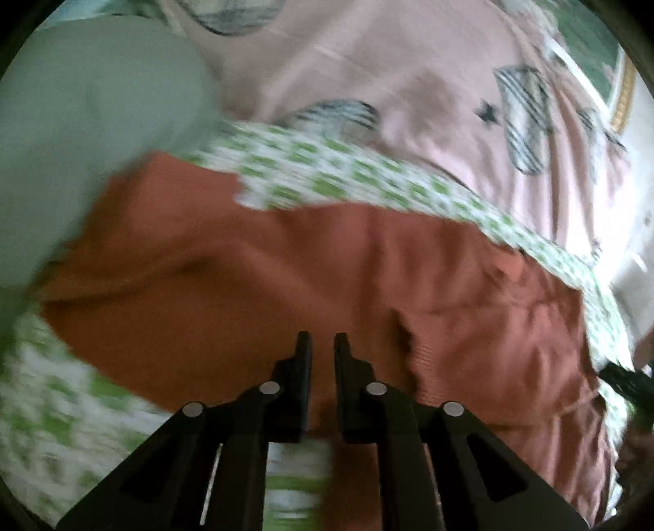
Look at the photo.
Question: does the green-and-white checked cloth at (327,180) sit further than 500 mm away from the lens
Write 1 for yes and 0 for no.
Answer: 0

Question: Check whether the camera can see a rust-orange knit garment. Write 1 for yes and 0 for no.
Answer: 1

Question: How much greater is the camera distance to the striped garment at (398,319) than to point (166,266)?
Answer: I don't see any striped garment in this image.

